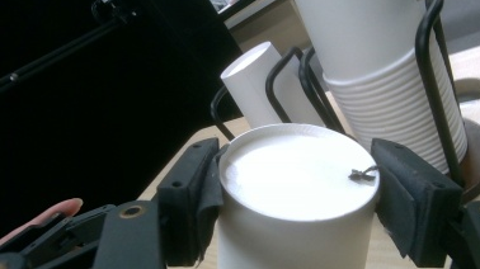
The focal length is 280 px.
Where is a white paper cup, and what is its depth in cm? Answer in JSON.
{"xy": [296, 216], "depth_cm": 7.4}
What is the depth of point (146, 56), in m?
1.37
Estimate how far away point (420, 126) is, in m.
0.18
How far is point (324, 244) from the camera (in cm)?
7.6
